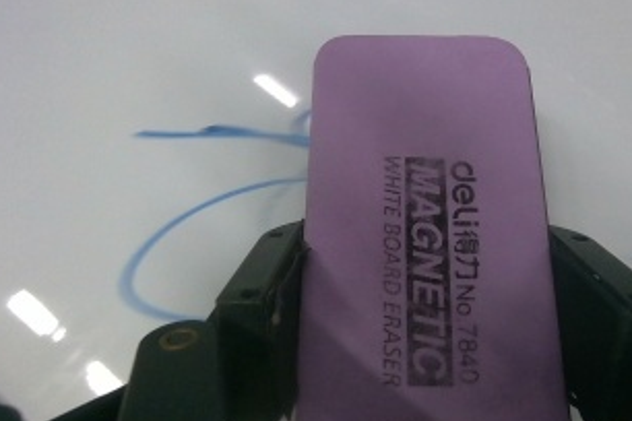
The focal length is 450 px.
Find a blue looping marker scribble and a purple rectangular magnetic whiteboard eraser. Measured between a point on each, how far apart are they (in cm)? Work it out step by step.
Blue looping marker scribble: at (135, 302), depth: about 11.5 cm
Purple rectangular magnetic whiteboard eraser: at (434, 395), depth: about 7.3 cm
Difference in the image plane: about 7.2 cm
Depth difference = 11.5 - 7.3 = 4.2 cm
Distance = sqrt(difference in the image plane^2 + depth difference^2) = sqrt(7.2^2 + 4.2^2) = 8.3 cm
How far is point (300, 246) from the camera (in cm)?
8.2
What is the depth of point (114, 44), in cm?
13.9
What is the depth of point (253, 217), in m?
0.123
